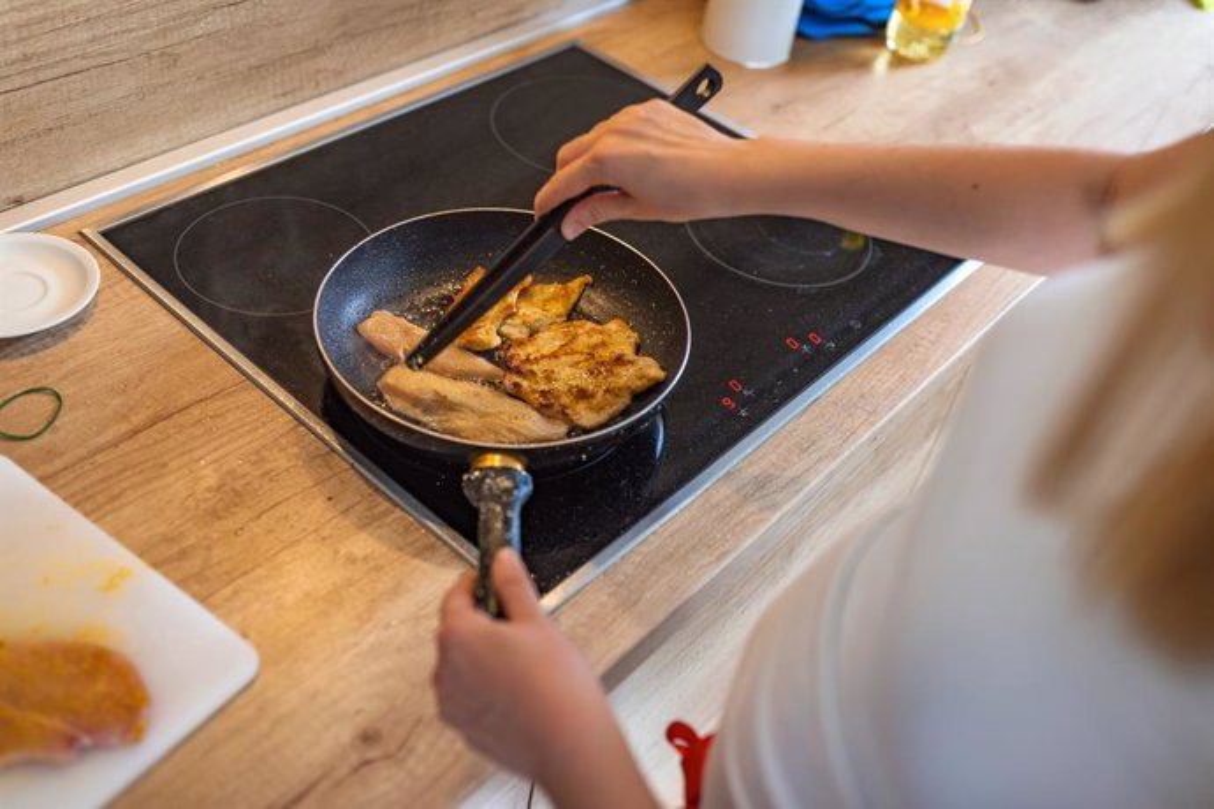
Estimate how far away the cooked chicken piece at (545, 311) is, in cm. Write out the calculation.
Opposite edges: (503, 322), (590, 285)
Physical size ≈ 8.6 cm
Apparent size = √((590 - 503)² + (322 - 285)²) = 95 px
Focal length ≈ 1050 px
Distance = focal length · physical size / apparent size = 1050 · 8.6 / 95 = 95.1 cm
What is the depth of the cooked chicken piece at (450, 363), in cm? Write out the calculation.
Opposite edges: (370, 314), (500, 379)
Physical size ≈ 12.1 cm
Apparent size = √((500 - 370)² + (379 - 314)²) = 145 px
Distance = focal length · physical size / apparent size = 1050 · 12.1 / 145 = 87.6 cm
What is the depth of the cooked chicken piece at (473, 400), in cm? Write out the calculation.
Opposite edges: (379, 380), (566, 438)
Physical size ≈ 15.4 cm
Apparent size = √((566 - 379)² + (438 - 380)²) = 196 px
Distance = focal length · physical size / apparent size = 1050 · 15.4 / 196 = 82.5 cm
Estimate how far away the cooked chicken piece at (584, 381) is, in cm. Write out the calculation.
Opposite edges: (503, 377), (666, 376)
Physical size ≈ 13.4 cm
Apparent size = √((666 - 503)² + (377 - 376)²) = 163 px
Distance = focal length · physical size / apparent size = 1050 · 13.4 / 163 = 86.3 cm
